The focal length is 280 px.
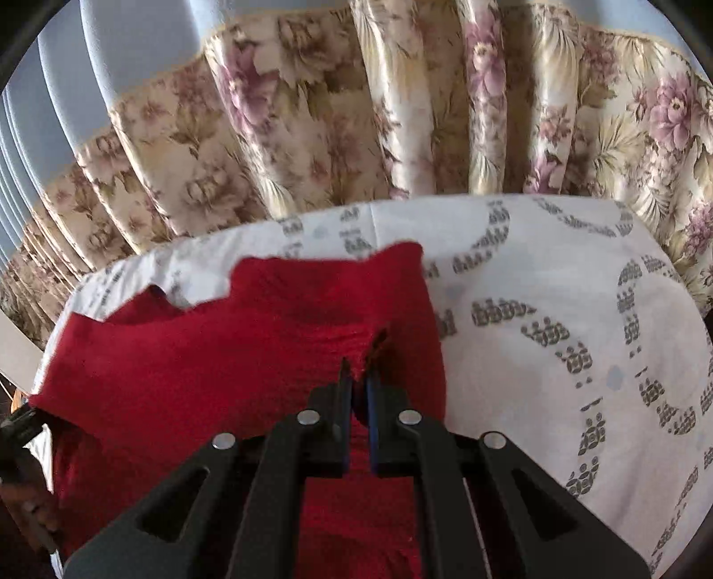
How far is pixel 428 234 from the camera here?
231mm

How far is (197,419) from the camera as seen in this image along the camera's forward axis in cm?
12.4

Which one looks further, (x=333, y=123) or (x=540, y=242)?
(x=333, y=123)

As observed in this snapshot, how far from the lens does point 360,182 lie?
0.48m

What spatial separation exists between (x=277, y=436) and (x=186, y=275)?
270mm

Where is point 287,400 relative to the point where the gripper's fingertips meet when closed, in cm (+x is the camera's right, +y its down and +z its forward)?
(-3.6, 1.9, 0.1)

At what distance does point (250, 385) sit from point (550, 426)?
0.563ft

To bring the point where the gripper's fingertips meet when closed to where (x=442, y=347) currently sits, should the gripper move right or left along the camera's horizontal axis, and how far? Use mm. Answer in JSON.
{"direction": "right", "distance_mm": 52}

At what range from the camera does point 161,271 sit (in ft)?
0.94

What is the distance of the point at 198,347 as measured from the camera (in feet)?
0.50

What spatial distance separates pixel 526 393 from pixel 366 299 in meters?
0.11

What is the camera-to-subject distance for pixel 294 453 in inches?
2.44

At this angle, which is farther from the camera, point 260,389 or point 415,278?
point 415,278

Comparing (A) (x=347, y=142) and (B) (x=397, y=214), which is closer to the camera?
(B) (x=397, y=214)

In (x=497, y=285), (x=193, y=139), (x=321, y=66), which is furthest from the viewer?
(x=193, y=139)

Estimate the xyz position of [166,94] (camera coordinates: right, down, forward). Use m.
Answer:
(-0.307, -0.323, 0.273)

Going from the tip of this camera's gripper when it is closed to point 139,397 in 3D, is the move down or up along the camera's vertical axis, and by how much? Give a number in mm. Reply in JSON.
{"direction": "down", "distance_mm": 33}

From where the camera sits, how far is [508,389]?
135 millimetres

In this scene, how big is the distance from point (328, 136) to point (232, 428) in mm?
416

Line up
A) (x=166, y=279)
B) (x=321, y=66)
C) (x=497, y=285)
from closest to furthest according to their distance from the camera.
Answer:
(x=497, y=285)
(x=166, y=279)
(x=321, y=66)

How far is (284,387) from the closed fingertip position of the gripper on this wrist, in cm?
4.1

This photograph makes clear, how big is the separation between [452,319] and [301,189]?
0.29 m

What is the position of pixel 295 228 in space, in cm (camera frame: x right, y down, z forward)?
(-6.4, -6.8, 28.1)

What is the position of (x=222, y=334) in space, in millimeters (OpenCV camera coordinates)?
(-85, 26, 158)

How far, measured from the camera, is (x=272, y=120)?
286 mm

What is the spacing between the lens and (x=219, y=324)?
0.17 meters

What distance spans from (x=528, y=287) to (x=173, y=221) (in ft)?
1.74
